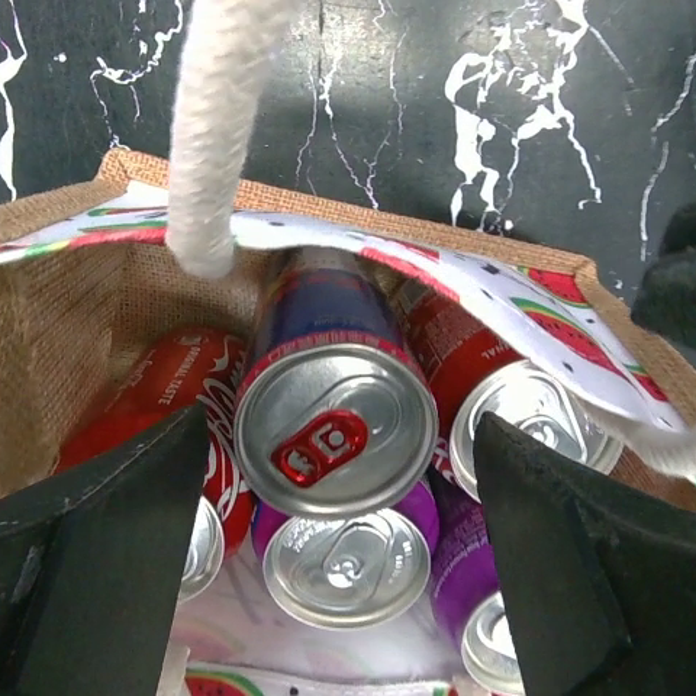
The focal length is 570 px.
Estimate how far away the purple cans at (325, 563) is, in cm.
17.9
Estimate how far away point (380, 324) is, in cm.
14.6
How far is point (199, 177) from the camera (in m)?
0.079
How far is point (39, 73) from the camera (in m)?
0.221
